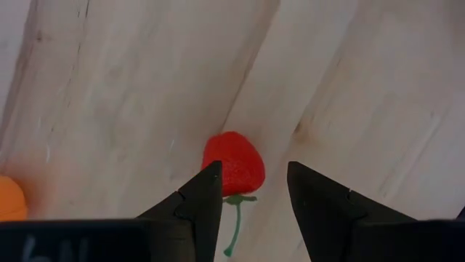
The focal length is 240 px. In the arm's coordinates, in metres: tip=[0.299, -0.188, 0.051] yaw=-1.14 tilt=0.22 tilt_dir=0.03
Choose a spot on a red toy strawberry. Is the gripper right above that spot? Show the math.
Red toy strawberry: pixel (229, 148)
Going straight down, the gripper lands at: (246, 156)
Error right in the image ≈ -0.009 m
Error up in the image ≈ 0.004 m
Image right, in the arm's axes = (cos(yaw), sin(yaw)) = (cos(-1.14), sin(-1.14)) = (0.418, -0.909)
Image up, in the arm's axes = (-sin(yaw), cos(yaw)) = (0.909, 0.418)
Move = error right × image right + error up × image up = -0.009 × (0.418, -0.909) + 0.004 × (0.909, 0.418) = (0.000, 0.010) m
New position = tip + move = (0.299, -0.188) + (0.000, 0.010) = (0.299, -0.178) m
Distance to move = √(0.000² + 0.010²) = 0.010 m
Lined up (within 0.02 m)? 0.010 < 0.02, so yes
